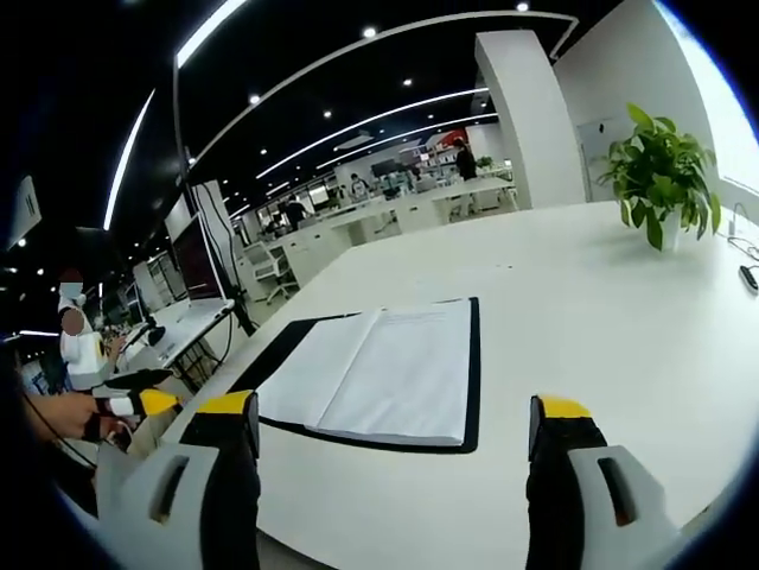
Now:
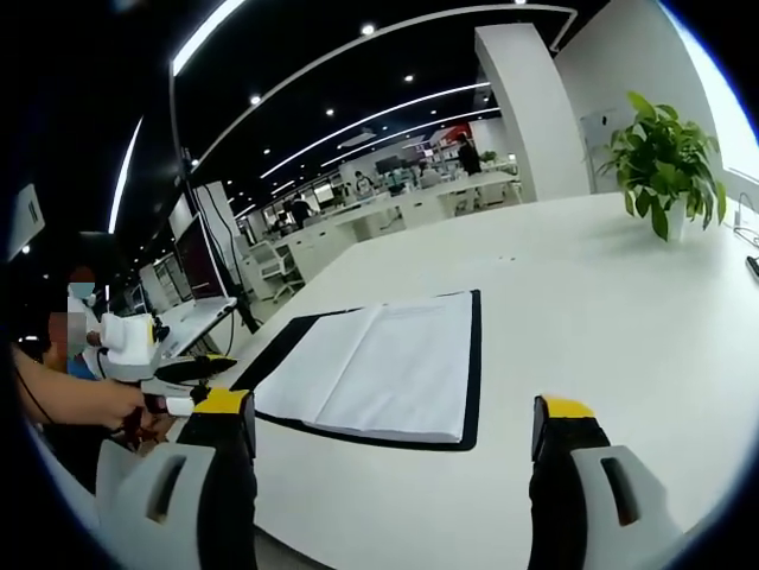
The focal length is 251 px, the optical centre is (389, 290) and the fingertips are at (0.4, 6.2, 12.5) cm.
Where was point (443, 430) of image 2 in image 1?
[445, 434]
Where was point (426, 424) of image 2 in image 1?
[428, 429]
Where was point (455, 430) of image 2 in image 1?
[457, 434]
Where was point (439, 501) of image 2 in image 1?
[443, 502]
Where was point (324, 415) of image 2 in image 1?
[326, 420]
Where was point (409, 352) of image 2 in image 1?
[410, 358]
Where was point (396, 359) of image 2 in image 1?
[397, 365]
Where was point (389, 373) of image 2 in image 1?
[390, 379]
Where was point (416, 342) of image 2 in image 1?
[417, 349]
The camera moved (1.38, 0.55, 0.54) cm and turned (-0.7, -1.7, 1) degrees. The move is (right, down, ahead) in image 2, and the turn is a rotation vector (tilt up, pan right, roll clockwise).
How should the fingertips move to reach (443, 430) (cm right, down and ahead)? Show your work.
Same point in image 1: (445, 434)
Lens distortion: too large to triangulate
Estimated depth ~ 22.0 cm
Right of the camera ~ 5.4 cm
Down from the camera ~ 14.0 cm
From the fingertips = (right, down, depth) - fingertips = (5.4, 14.0, 22.0) - (0.4, 6.2, 12.5) = (5.0, 7.8, 9.5) cm
Between the fingers? no
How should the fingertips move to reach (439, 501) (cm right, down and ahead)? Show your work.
Same point in image 1: (443, 502)
Lens distortion: too large to triangulate
Estimated depth ~ 16.3 cm
Right of the camera ~ 4.5 cm
Down from the camera ~ 19.0 cm
From the fingertips = (right, down, depth) - fingertips = (4.5, 19.0, 16.3) - (0.4, 6.2, 12.5) = (4.1, 12.8, 3.8) cm
Between the fingers? no
